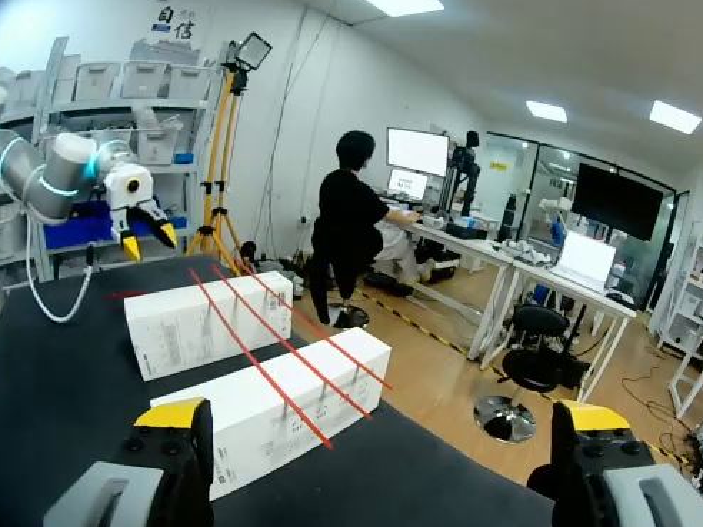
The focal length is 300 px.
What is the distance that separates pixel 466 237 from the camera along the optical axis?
183.1cm

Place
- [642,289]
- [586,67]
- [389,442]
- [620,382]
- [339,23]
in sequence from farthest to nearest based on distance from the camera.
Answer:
[642,289]
[339,23]
[586,67]
[620,382]
[389,442]

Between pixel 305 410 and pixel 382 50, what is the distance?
12.629 feet

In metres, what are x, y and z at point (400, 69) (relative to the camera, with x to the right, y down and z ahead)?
(0.567, -2.523, 3.278)

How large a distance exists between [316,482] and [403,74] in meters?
4.15

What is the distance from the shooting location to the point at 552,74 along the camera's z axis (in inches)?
88.36

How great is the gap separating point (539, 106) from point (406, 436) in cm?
464.3

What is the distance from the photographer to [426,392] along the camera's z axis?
4.970 feet

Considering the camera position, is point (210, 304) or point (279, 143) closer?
point (210, 304)

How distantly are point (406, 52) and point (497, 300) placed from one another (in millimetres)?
3207

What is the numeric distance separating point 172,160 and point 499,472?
7.944 ft

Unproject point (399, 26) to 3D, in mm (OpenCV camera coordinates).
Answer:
(411, -2455, 2369)

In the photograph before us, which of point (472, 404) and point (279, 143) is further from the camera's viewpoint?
point (279, 143)

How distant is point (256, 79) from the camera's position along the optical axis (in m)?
2.17

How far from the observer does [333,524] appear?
8.60 inches

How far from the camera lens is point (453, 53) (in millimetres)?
2716

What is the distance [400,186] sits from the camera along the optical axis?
8.437 feet

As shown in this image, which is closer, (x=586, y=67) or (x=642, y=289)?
(x=586, y=67)

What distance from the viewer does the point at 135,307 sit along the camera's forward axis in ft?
1.10

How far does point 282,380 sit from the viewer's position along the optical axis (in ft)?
0.92

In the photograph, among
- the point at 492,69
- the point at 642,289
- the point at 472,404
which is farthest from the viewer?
the point at 642,289

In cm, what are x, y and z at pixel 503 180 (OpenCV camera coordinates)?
(292.7, -165.6, 519.1)

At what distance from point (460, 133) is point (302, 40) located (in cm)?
344.7
